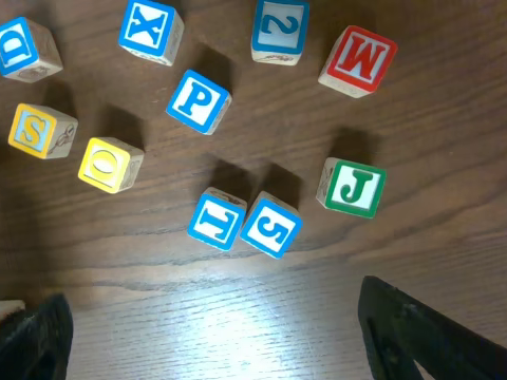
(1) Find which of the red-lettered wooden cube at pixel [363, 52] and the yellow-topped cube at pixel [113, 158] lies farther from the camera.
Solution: yellow-topped cube
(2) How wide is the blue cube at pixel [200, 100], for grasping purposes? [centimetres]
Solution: 3.3
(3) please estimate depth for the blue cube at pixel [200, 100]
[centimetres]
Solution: 21.0
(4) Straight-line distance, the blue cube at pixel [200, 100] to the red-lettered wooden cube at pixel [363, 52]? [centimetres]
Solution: 9.7
